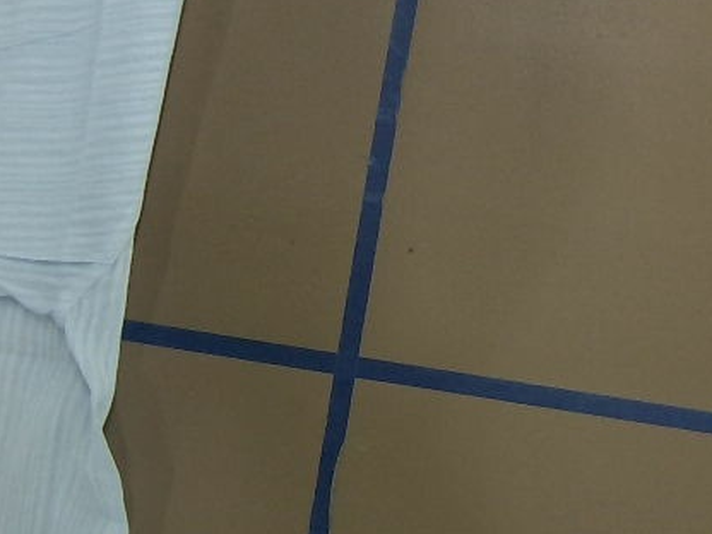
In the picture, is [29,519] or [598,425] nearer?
[598,425]

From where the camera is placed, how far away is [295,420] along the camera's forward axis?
366 mm

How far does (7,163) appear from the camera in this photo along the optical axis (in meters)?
0.377

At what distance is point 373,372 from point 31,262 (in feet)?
0.528

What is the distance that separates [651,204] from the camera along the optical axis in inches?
13.78

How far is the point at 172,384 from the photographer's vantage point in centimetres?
37.2

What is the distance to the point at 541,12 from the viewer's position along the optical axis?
357mm

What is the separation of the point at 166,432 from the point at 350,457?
85 millimetres

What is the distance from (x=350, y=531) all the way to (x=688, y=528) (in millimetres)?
155

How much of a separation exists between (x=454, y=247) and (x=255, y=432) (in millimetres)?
124

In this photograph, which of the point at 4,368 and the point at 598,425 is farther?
the point at 4,368

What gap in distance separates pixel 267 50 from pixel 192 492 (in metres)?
0.205

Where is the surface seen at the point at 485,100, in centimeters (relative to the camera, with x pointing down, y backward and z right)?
(-7.6, -35.9, 5.9)

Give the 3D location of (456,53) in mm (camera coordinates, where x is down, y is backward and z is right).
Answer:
(-98, -361, 46)

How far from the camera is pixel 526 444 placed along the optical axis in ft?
1.163

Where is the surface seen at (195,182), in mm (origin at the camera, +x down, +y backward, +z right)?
(-39, -373, -73)

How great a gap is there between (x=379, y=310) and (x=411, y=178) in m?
0.062

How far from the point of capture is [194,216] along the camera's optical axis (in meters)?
0.373

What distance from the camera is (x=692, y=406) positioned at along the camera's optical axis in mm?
347

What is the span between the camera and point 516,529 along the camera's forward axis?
35.4 cm
